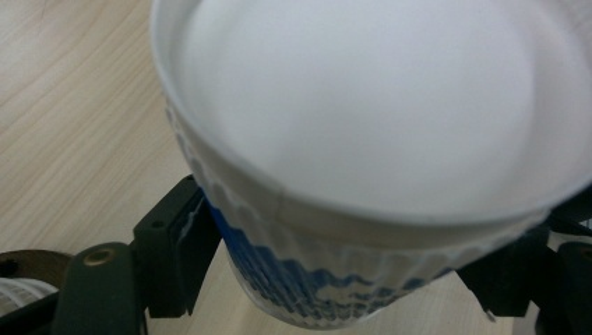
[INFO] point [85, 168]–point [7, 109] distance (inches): 2.7
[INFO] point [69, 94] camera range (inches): 8.3
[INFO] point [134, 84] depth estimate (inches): 8.7
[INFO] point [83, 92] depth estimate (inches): 8.4
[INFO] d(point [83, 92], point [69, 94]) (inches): 0.3
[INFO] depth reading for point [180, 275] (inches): 2.8
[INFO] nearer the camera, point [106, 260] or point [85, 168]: point [106, 260]
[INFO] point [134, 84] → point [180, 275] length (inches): 7.7
